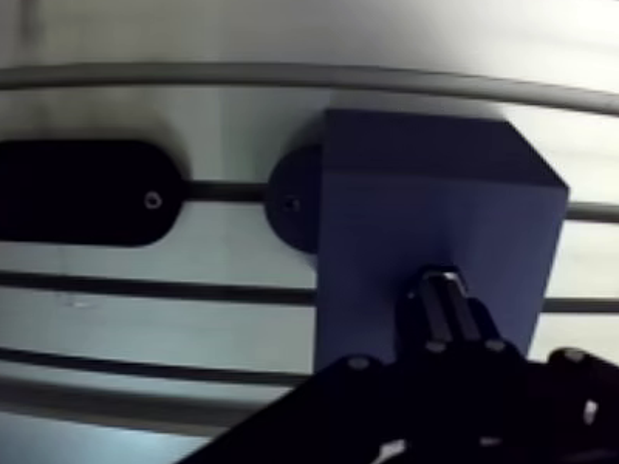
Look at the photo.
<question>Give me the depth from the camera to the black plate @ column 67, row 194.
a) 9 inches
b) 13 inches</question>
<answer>a)</answer>
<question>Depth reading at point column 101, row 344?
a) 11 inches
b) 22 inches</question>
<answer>a)</answer>
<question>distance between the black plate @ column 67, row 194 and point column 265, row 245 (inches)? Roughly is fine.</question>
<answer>3 inches.</answer>
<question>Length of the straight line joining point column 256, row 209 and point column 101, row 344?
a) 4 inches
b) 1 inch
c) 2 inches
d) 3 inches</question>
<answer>a)</answer>
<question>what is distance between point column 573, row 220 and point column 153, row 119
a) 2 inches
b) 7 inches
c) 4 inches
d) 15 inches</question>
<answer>b)</answer>
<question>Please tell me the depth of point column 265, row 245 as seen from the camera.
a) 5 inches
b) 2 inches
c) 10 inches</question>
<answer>c)</answer>
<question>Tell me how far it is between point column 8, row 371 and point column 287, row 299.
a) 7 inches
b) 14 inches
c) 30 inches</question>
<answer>a)</answer>
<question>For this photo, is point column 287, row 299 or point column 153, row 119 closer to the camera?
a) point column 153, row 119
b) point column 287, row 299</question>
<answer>a)</answer>
